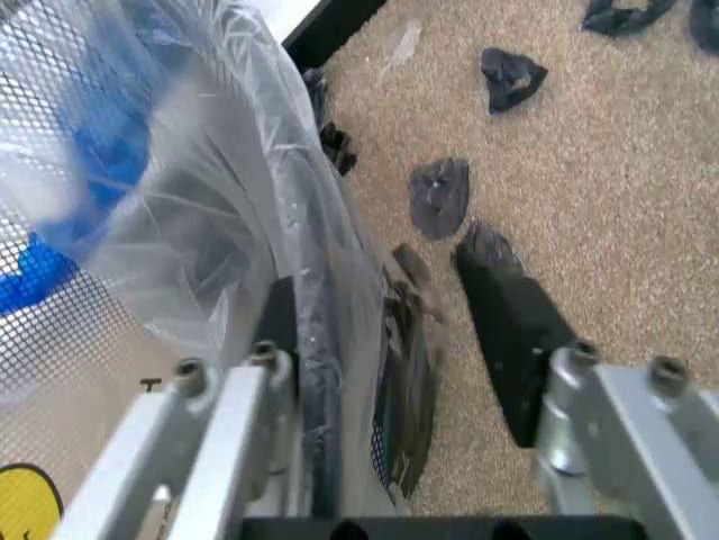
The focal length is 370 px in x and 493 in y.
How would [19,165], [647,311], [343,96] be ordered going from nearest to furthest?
[19,165] < [647,311] < [343,96]

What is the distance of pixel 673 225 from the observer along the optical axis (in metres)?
0.240

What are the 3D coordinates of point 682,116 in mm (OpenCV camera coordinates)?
(226, -82, 249)

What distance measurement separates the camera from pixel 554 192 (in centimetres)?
28.0

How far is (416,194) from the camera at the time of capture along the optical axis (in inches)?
13.28

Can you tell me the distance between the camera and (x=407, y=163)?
347mm

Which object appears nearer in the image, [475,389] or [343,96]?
[475,389]

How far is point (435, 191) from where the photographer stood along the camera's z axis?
0.328m

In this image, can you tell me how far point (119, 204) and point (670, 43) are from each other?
36.3 cm

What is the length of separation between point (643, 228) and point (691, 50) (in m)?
0.103

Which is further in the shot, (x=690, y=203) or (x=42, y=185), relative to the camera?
(x=690, y=203)

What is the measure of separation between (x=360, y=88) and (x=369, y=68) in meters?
0.019

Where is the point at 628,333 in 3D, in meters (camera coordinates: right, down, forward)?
(0.181, 0.030, 0.239)

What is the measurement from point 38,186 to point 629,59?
0.373 metres

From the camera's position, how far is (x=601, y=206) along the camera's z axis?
0.861 ft

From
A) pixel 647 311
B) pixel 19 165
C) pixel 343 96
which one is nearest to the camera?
pixel 19 165

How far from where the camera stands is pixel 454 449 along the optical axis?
27.4 centimetres

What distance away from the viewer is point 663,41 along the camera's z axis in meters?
0.263

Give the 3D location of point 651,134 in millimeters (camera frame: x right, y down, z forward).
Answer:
(210, -74, 256)

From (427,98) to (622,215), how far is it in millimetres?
180

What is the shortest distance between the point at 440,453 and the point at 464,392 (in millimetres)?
40

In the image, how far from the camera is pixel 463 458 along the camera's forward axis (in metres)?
0.270
